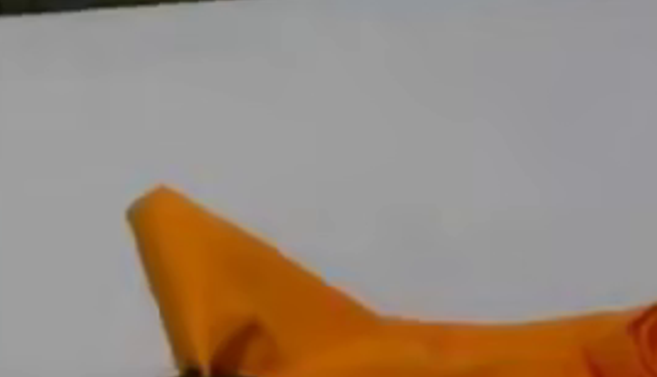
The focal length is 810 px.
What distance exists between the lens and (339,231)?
1.402 ft

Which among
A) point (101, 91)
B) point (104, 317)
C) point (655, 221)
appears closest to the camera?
point (104, 317)

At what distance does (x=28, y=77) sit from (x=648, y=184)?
15.00 inches

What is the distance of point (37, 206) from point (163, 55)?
0.546 feet

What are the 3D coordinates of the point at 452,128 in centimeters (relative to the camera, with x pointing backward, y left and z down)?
(-50.0, -7.0, -3.5)

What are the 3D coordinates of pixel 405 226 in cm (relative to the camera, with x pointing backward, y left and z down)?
(-43.4, -3.8, 2.0)

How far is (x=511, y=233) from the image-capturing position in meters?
0.434

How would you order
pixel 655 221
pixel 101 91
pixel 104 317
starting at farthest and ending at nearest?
pixel 101 91
pixel 655 221
pixel 104 317

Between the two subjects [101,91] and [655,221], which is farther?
[101,91]

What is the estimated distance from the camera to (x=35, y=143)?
0.469 metres

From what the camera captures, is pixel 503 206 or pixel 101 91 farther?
pixel 101 91

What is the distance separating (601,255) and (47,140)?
31.1 centimetres

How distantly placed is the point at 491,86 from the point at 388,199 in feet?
0.430

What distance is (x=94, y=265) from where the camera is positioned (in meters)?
0.397

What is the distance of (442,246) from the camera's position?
1.392 feet

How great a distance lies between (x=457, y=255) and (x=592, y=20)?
262mm

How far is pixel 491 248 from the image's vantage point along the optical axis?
0.425m

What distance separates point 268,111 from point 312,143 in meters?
0.041

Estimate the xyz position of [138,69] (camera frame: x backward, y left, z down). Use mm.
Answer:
(-535, 129, -81)

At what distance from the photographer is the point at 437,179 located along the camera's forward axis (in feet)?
1.519

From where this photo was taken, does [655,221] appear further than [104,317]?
Yes

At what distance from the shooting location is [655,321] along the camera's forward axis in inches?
14.10

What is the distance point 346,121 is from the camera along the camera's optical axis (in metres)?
0.501
